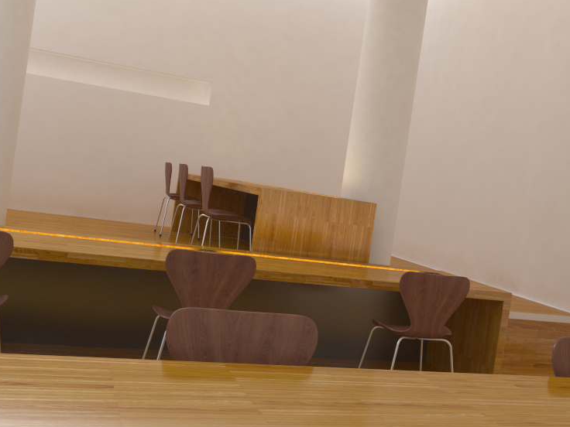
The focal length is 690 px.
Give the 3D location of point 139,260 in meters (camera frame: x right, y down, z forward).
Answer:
(-0.65, 0.21, 3.13)

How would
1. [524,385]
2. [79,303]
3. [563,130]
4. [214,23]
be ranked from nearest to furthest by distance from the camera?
1. [524,385]
2. [79,303]
3. [563,130]
4. [214,23]

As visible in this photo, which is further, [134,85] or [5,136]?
[134,85]

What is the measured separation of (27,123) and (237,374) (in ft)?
20.5

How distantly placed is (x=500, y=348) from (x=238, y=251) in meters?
1.57

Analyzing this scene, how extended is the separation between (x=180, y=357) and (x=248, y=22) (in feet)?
21.3

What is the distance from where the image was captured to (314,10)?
25.8ft

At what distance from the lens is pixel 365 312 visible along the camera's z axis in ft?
14.1

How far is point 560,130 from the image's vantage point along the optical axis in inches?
211

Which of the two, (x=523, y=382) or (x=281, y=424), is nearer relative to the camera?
(x=281, y=424)

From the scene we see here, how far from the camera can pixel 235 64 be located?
301 inches

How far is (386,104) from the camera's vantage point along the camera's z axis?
187 inches

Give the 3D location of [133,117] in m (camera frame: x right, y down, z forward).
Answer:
(-1.60, -1.02, 7.38)

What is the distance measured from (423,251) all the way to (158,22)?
3.73 metres

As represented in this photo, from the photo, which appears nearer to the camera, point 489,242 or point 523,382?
point 523,382

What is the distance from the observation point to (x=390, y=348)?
4.37m

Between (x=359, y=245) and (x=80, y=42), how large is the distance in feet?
14.1

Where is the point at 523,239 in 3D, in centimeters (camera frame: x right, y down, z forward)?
(199, 22, 563)

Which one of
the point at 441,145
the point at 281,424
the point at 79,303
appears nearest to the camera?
the point at 281,424

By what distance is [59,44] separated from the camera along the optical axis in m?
7.10

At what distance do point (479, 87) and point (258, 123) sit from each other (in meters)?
2.53

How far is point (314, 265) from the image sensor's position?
12.3 ft

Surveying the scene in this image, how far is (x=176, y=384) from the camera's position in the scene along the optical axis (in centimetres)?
138
